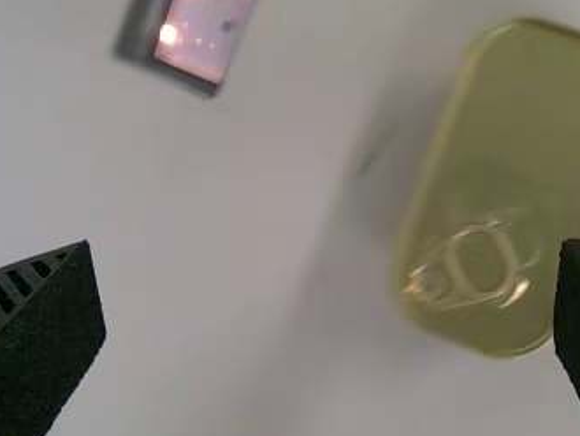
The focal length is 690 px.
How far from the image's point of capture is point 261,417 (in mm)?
284

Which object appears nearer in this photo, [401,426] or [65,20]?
[401,426]

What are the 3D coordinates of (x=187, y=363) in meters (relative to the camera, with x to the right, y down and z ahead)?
(-0.043, 0.061, 0.294)

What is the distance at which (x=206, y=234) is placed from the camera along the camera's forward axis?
29.0 cm

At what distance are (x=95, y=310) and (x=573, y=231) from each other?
13.7 cm

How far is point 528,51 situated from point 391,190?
0.082 metres

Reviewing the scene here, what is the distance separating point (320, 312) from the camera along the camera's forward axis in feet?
0.901

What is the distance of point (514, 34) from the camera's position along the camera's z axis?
202 millimetres

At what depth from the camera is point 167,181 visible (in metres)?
0.295

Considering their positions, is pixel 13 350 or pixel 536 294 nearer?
pixel 13 350

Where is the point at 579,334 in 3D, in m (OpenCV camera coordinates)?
(0.051, 0.021, 0.115)

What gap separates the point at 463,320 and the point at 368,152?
8.6 centimetres

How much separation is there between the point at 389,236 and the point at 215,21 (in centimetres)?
11.2

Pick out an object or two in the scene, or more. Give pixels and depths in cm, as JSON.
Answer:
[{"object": "can", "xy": [538, 125], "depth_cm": 20.0}]

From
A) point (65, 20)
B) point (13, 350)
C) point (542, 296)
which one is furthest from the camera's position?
point (65, 20)

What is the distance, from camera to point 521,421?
250 mm

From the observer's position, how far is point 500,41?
203 mm

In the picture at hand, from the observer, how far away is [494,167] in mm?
205
